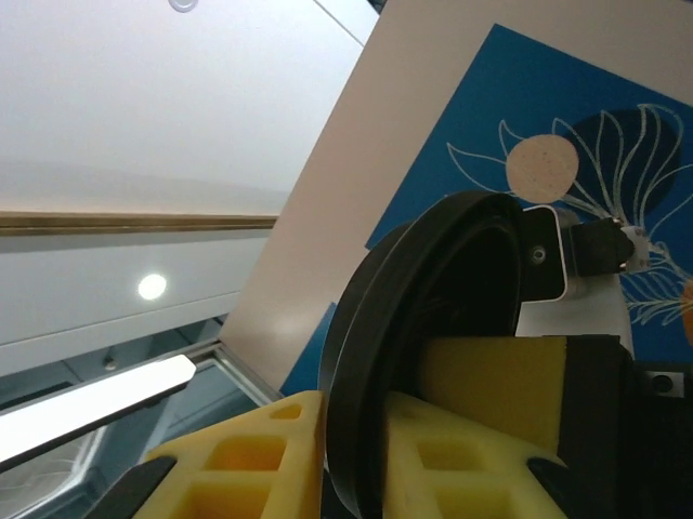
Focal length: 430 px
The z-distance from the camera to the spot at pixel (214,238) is 2.588 meters.
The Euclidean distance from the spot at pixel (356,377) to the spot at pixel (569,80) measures 0.684 meters.
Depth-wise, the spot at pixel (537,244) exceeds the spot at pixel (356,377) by 0.107 meters.
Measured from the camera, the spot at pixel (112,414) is 0.636 meters away.
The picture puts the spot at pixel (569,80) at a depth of 0.613 meters.
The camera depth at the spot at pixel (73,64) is 1.384 meters.
